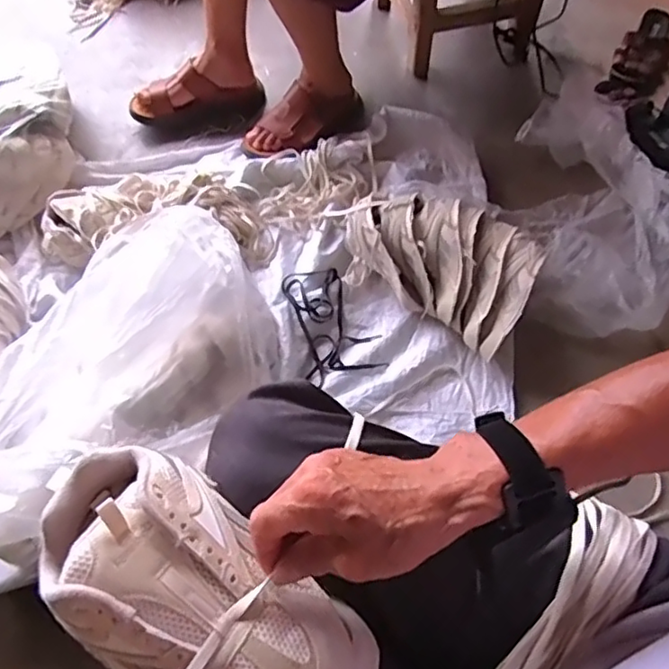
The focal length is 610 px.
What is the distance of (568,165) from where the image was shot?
1.271m

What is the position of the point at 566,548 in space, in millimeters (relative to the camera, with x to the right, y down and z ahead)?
(159, 146, 416)

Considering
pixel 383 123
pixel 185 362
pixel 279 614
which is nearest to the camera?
pixel 279 614

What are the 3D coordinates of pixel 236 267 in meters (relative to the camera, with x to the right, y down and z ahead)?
(-0.132, -0.091, 0.824)

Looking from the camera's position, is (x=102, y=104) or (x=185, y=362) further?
(x=102, y=104)

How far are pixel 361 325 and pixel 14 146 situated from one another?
0.689 meters

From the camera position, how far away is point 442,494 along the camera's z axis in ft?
1.127

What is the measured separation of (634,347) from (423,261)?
387mm

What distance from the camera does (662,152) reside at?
1.223 meters

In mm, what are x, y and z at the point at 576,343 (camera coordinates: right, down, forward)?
(417, 15, 1048)

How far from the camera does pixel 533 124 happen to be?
4.072 ft

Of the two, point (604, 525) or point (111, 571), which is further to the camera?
point (604, 525)

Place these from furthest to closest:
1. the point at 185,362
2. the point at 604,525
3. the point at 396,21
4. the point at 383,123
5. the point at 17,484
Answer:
1. the point at 396,21
2. the point at 383,123
3. the point at 185,362
4. the point at 17,484
5. the point at 604,525

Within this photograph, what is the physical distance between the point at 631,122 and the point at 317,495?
1.191 meters

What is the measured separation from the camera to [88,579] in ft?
1.149

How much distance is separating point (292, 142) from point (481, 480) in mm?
974

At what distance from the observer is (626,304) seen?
3.333ft

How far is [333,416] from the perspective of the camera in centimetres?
46.8

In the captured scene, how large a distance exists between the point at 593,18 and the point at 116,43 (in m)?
1.115

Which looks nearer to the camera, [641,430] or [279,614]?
[641,430]

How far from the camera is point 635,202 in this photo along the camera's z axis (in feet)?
3.647

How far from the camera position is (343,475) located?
1.151 ft

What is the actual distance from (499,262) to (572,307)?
0.171 meters
